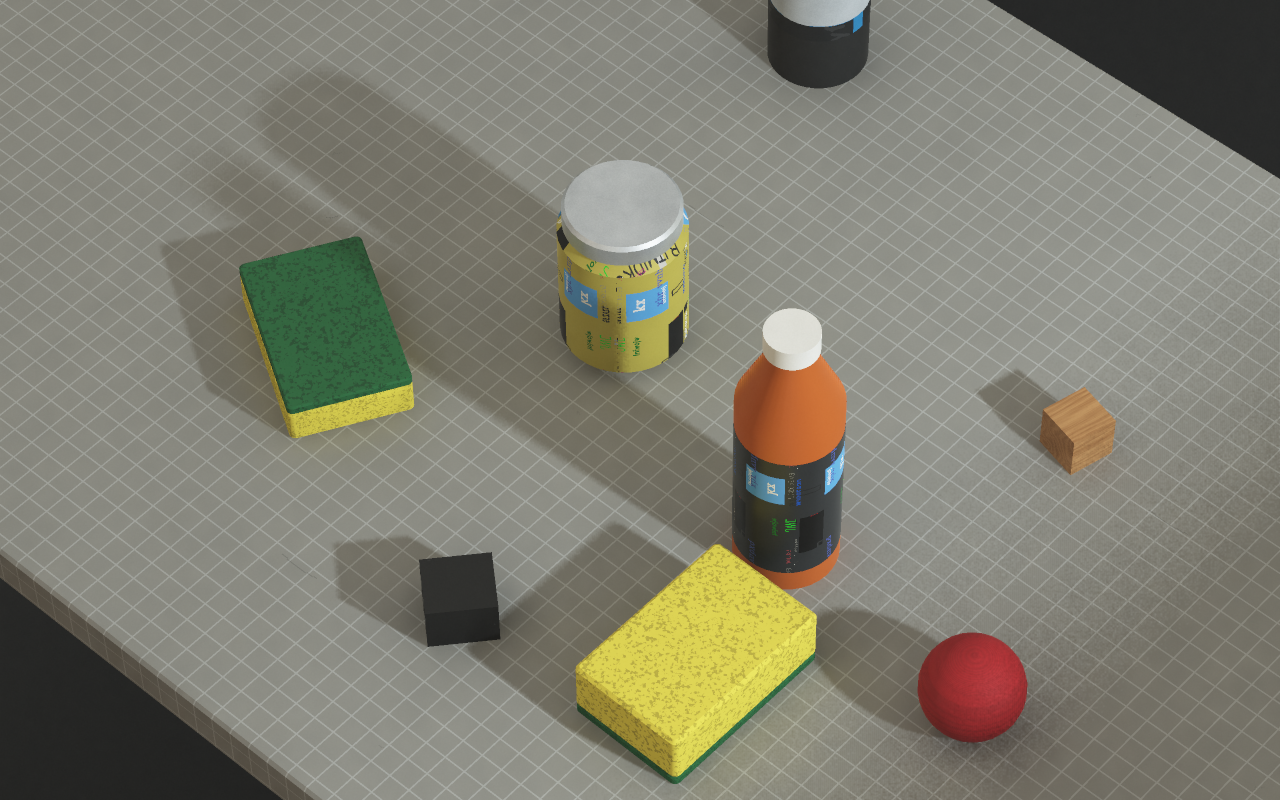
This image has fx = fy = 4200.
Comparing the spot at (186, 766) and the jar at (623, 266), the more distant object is the spot at (186, 766).
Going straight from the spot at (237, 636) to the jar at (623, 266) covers 29 centimetres.
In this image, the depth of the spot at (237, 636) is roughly 223 centimetres.
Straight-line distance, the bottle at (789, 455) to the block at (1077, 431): 20 centimetres.
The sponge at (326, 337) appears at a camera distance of 232 centimetres.
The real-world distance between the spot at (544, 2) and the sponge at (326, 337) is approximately 31 centimetres.
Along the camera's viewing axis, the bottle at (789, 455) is 215 centimetres out.
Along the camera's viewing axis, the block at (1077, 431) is 228 centimetres out.
